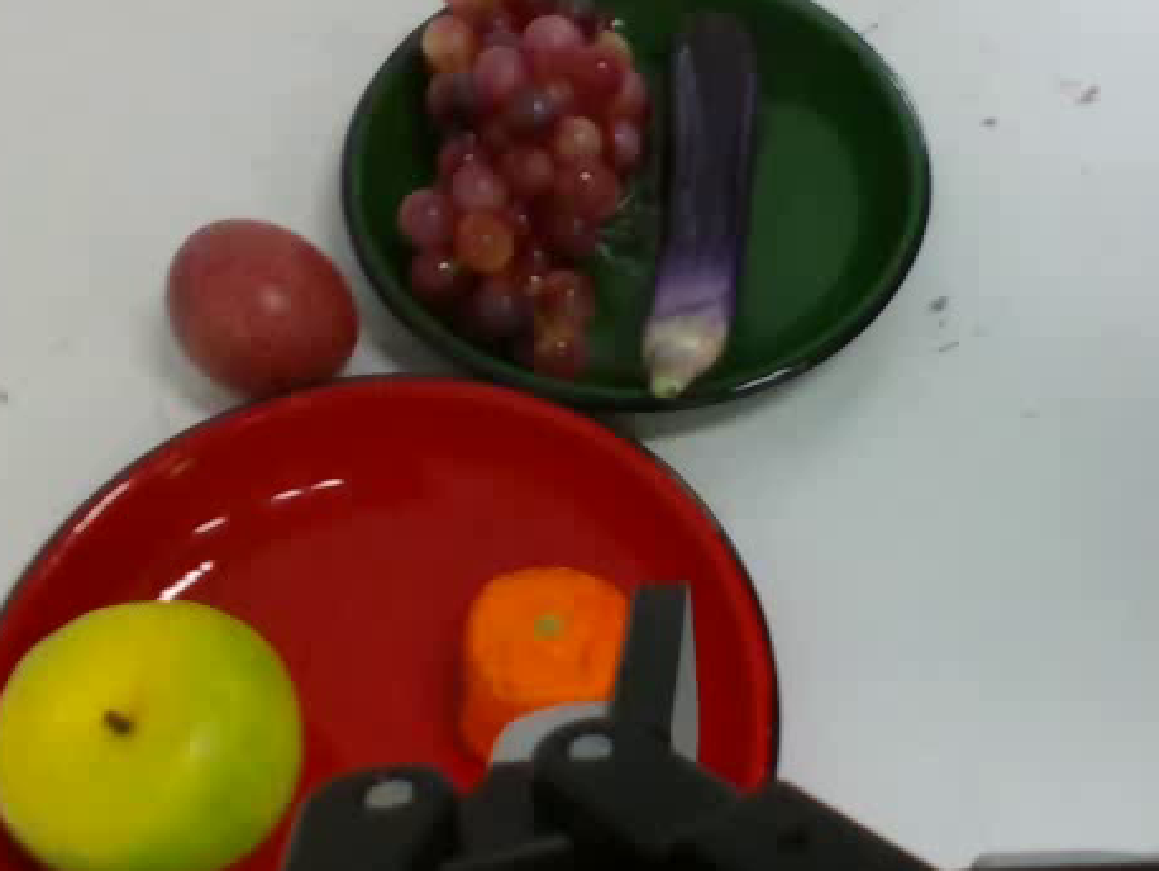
Q1. The eggplant doesn't move. Which way, right or left, does the reddish round fruit at (261, 310) need to travel in the image to reach it?
A1. right

Q2. which direction does the reddish round fruit at (261, 310) need to be dragged to reach the green plate at (841, 160), right or left?
A2. right

Q3. If someone slid the reddish round fruit at (261, 310) over to the eggplant, would it travel up or down in the frame?
A3. up

Q4. quick one: in the image, would the green plate at (841, 160) go down or up to get to the reddish round fruit at (261, 310)?
A4. down

